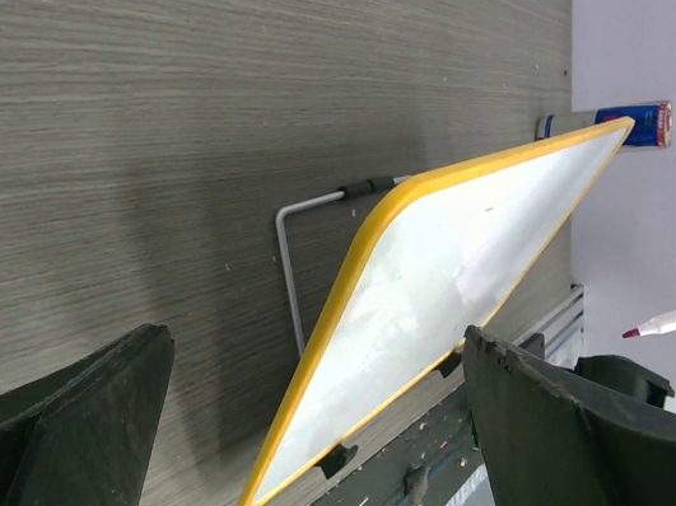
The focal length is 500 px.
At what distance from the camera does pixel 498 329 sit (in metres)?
0.562

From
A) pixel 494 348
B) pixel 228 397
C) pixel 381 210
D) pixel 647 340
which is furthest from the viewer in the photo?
pixel 647 340

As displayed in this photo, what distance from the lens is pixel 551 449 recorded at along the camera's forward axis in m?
0.091

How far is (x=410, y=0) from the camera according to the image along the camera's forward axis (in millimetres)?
395

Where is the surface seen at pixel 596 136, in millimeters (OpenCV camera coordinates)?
(143, -65, 281)

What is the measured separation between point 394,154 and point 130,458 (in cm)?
31.5

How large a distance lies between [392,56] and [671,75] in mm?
505

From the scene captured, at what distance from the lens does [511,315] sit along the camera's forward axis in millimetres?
590

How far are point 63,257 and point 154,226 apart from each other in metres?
0.044

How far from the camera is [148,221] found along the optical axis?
0.767 ft

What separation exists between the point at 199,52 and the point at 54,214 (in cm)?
10.9

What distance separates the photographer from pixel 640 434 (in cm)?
6.7

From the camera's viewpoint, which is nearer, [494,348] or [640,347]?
[494,348]

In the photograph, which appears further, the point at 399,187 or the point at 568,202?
the point at 568,202

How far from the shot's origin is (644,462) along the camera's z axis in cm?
6.6

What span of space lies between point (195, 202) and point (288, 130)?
0.080 meters

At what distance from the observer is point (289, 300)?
1.007 ft

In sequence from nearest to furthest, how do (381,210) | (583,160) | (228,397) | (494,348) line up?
(494,348) < (381,210) < (228,397) < (583,160)

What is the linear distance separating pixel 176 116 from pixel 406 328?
15.4 centimetres

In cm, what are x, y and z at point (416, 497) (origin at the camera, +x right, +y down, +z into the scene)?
(6.8, 21.2, 42.5)

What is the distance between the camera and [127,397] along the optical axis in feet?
0.367

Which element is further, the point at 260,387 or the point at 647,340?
the point at 647,340

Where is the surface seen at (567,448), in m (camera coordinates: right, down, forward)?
(0.040, 0.034, 0.086)
